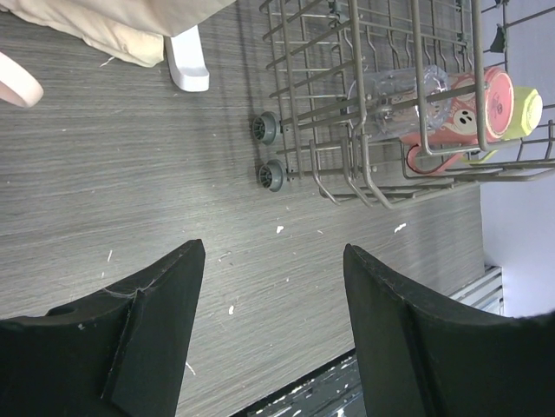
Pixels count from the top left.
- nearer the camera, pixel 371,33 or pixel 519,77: pixel 371,33
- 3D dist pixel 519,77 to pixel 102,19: 73.6cm
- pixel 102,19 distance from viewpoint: 25.9cm
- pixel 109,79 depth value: 29.5cm
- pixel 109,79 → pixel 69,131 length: 5.8cm
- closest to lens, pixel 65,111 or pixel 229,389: pixel 65,111
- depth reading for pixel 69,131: 27.8cm
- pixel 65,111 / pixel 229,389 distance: 31.5cm
